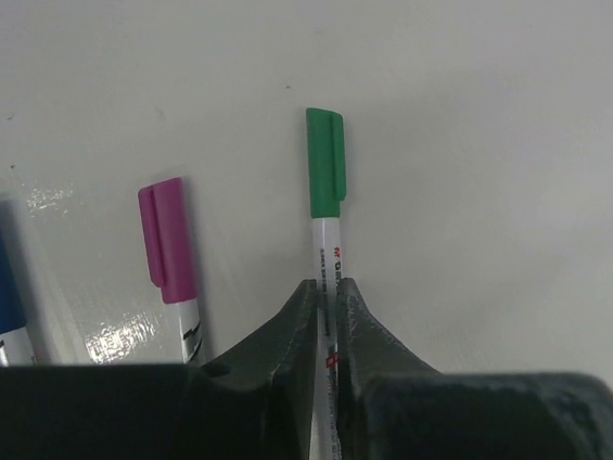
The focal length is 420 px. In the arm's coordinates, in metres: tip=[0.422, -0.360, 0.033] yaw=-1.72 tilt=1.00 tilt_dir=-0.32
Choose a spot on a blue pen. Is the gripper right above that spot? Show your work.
Blue pen: pixel (9, 299)
Where the gripper would land: (325, 287)
Offset right in the picture ≈ -0.098 m
Offset up in the picture ≈ -0.004 m
Picture right, in the arm's axes = (cos(yaw), sin(yaw)) = (cos(-1.72), sin(-1.72)) = (-0.149, -0.989)
Picture up, in the arm's axes = (-sin(yaw), cos(yaw)) = (0.989, -0.149)
Move = offset right × picture right + offset up × picture up = -0.098 × (-0.149, -0.989) + (-0.004) × (0.989, -0.149) = (0.011, 0.098) m
New position = tip + move = (0.422, -0.360) + (0.011, 0.098) = (0.433, -0.262) m
Distance to move = √(0.011² + 0.098²) = 0.099 m
Lined up (within 0.02 m)? 0.099 ≥ 0.02, so no
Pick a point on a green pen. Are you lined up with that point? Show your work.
Green pen: pixel (323, 267)
Where the gripper would land: (325, 287)
Offset right in the picture ≈ 0.000 m
Offset up in the picture ≈ 0.007 m
Picture right, in the arm's axes = (cos(yaw), sin(yaw)) = (cos(-1.72), sin(-1.72)) = (-0.149, -0.989)
Picture up, in the arm's axes = (-sin(yaw), cos(yaw)) = (0.989, -0.149)
Move = offset right × picture right + offset up × picture up = 0.000 × (-0.149, -0.989) + 0.007 × (0.989, -0.149) = (0.007, -0.001) m
New position = tip + move = (0.422, -0.360) + (0.007, -0.001) = (0.429, -0.361) m
Distance to move = √(0.007² + (-0.001)²) = 0.007 m
Lined up (within 0.02 m)? 0.007 < 0.02, so yes
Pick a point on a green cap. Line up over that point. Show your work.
Green cap: pixel (326, 164)
Where the gripper would land: (325, 287)
Offset right in the picture ≈ -0.002 m
Offset up in the picture ≈ 0.044 m
Picture right, in the arm's axes = (cos(yaw), sin(yaw)) = (cos(-1.72), sin(-1.72)) = (-0.149, -0.989)
Picture up, in the arm's axes = (-sin(yaw), cos(yaw)) = (0.989, -0.149)
Move = offset right × picture right + offset up × picture up = -0.002 × (-0.149, -0.989) + 0.044 × (0.989, -0.149) = (0.044, -0.005) m
New position = tip + move = (0.422, -0.360) + (0.044, -0.005) = (0.466, -0.365) m
Distance to move = √(0.044² + (-0.005)²) = 0.044 m
Already lined up (within 0.02 m)? 0.044 ≥ 0.02, so no
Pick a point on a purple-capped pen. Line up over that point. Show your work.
Purple-capped pen: pixel (169, 250)
Where the gripper would land: (325, 287)
Offset right in the picture ≈ -0.052 m
Offset up in the picture ≈ 0.012 m
Picture right, in the arm's axes = (cos(yaw), sin(yaw)) = (cos(-1.72), sin(-1.72)) = (-0.149, -0.989)
Picture up, in the arm's axes = (-sin(yaw), cos(yaw)) = (0.989, -0.149)
Move = offset right × picture right + offset up × picture up = -0.052 × (-0.149, -0.989) + 0.012 × (0.989, -0.149) = (0.020, 0.050) m
New position = tip + move = (0.422, -0.360) + (0.020, 0.050) = (0.442, -0.310) m
Distance to move = √(0.020² + 0.050²) = 0.054 m
Already lined up (within 0.02 m)? 0.054 ≥ 0.02, so no
